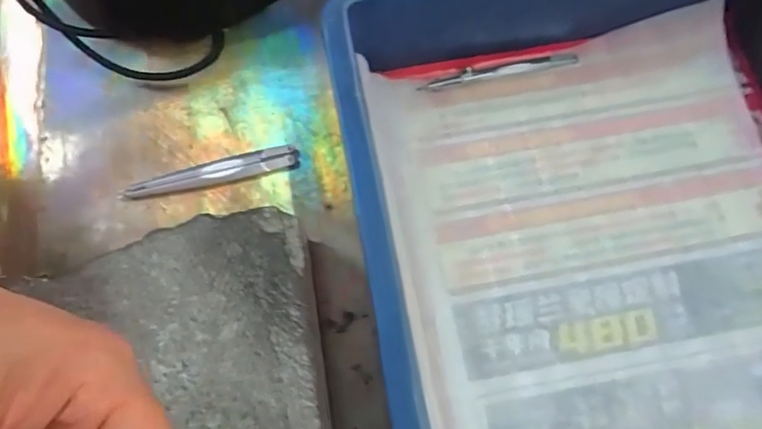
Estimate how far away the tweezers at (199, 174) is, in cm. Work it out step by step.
Edge pixels: (120, 194), (299, 153)
True size parallel to the image plane ≈ 11.5 cm
Size in the image = sqrt((299 - 120)^2 + (194 - 153)^2) = 184 px
Focal length ≈ 520 px
Distance = focal length * true size / size in the image = 520 * 11.5 / 184 = 32.5 cm
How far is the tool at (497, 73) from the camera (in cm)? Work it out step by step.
Edge pixels: (417, 88), (577, 56)
True size parallel to the image plane ≈ 10.7 cm
Size in the image = sqrt((577 - 417)^2 + (88 - 56)^2) = 163 px
Distance = focal length * true size / size in the image = 520 * 10.7 / 163 = 34.1 cm
